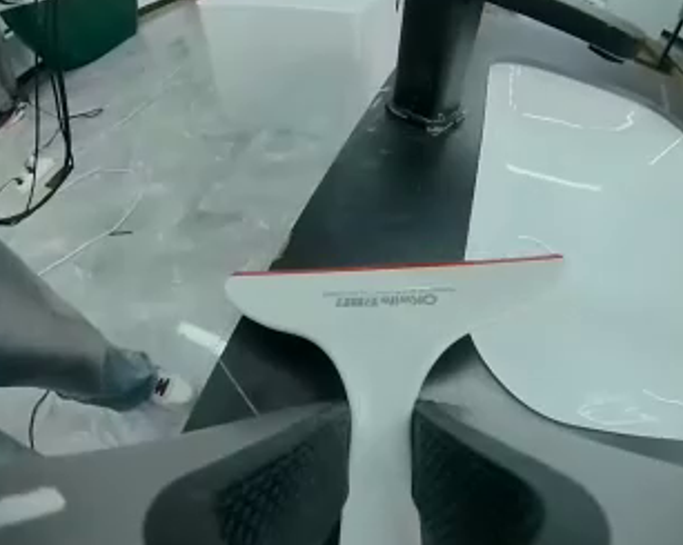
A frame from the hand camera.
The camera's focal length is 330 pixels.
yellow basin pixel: not in the image
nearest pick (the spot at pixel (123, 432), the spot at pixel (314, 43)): the spot at pixel (123, 432)
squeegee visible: Y
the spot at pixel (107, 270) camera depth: 1.085 m
